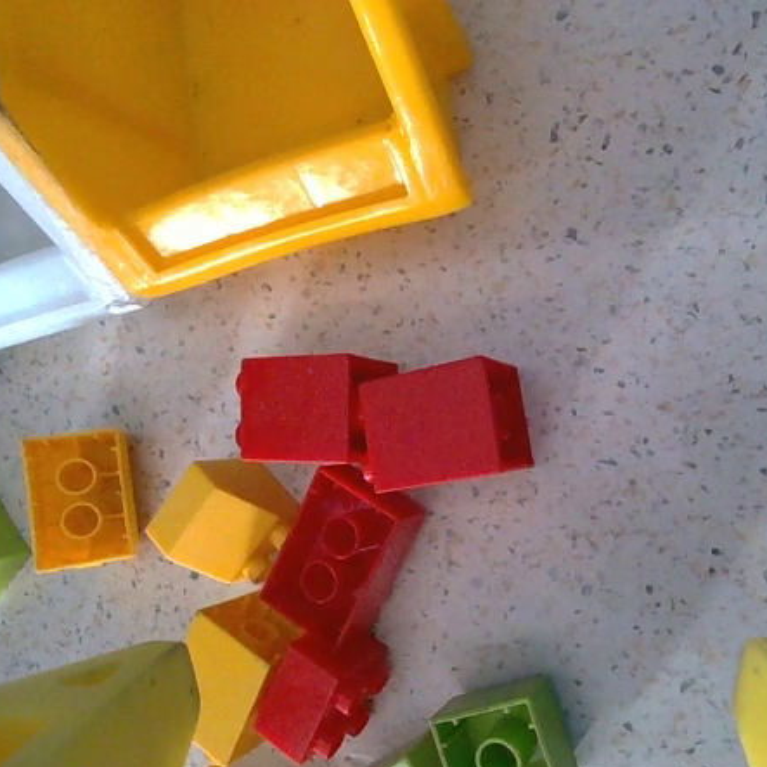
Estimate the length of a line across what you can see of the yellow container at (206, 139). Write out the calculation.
Real size ≈ 12.5 cm
Opposite edges: (0, 148), (454, 148)
Size in pixels = 454 − 0 = 454 px
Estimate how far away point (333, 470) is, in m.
0.205
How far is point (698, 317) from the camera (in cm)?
18.9
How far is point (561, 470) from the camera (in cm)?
20.2
